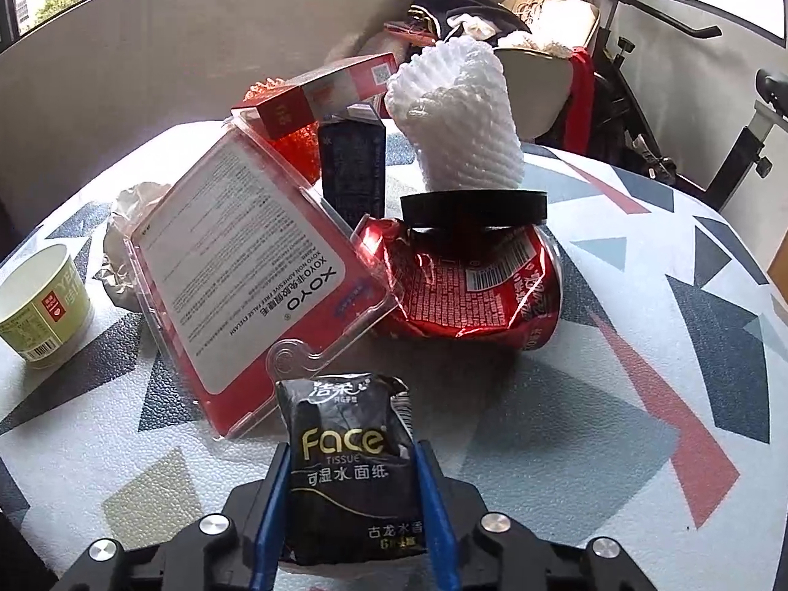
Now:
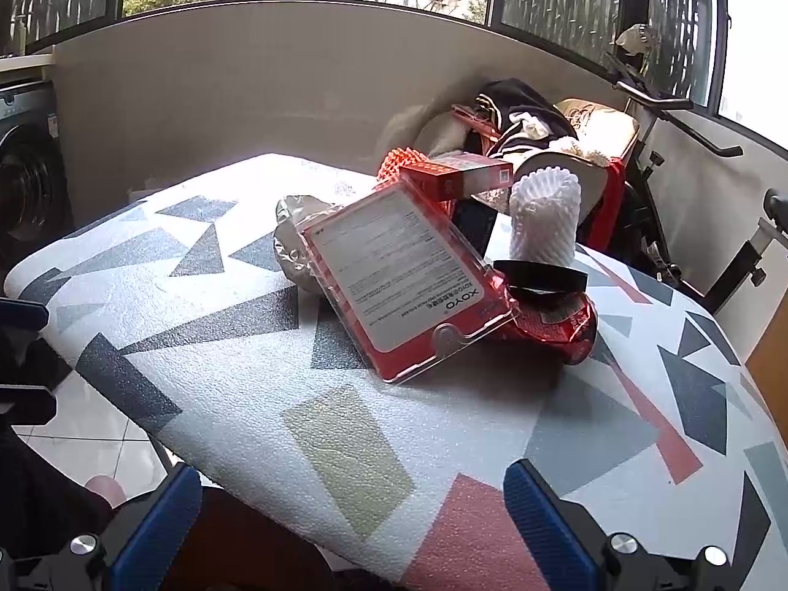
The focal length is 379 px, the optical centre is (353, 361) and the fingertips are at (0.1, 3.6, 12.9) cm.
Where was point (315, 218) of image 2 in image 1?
[145, 212]
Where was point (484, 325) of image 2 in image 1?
[346, 329]
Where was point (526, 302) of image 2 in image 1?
[441, 257]
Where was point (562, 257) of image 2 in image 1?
[500, 173]
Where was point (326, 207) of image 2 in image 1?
[161, 191]
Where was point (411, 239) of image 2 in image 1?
[241, 209]
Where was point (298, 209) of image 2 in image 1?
[133, 205]
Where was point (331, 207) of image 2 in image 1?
[165, 190]
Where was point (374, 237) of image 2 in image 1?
[199, 219]
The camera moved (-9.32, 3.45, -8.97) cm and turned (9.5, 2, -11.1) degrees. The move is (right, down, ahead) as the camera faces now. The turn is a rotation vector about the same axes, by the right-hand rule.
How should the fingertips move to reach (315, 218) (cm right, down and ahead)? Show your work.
In image 1: (145, 212)
Lens distortion: too large to triangulate
Estimated depth: about 30.9 cm
Right of the camera: about -3.3 cm
Down from the camera: about -12.3 cm
Offset = (right, down, depth) - fingertips = (-3.3, -12.3, 30.9) - (0.1, 3.6, 12.9) = (-3.4, -15.9, 18.0) cm
Is that point where the fingertips would close? no
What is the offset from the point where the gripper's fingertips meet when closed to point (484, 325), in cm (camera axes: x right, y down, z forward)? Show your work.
In image 1: (346, 329)
Lens distortion: small
Corrected for the turn = (346, 329) rotated by (-9.5, -2, 11.1) degrees = (333, 390)
Shift in x = 333 - 484 = -151 px
Pixels from centre = 333 - 353 = -20 px
Depth = (focal length * move right - pixels from centre * move ahead) / shift = (379 * (-9.32) - (-20) * (-8.97)) / (-151) = (-3532.28 - 179.4) / (-151) = -3711.68 / (-151) = 24.6 cm
Right of the camera: about 8.9 cm
Down from the camera: about -2.4 cm
Offset = (right, down, depth) - fingertips = (8.9, -2.4, 24.6) - (0.1, 3.6, 12.9) = (8.8, -6.0, 11.7) cm
Is that point where the fingertips would close? no
